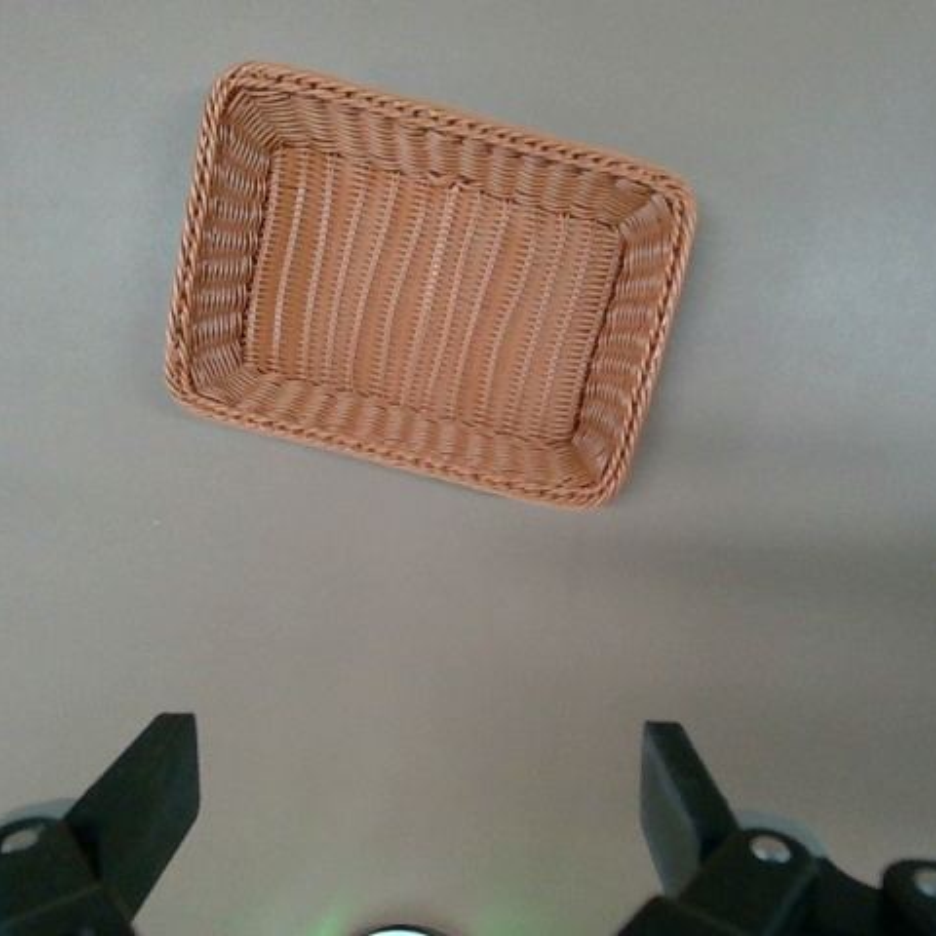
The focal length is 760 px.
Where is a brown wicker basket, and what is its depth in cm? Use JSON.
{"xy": [426, 287], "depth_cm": 58.4}
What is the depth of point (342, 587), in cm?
63.4
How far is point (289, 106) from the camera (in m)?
0.523
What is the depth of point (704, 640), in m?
0.636
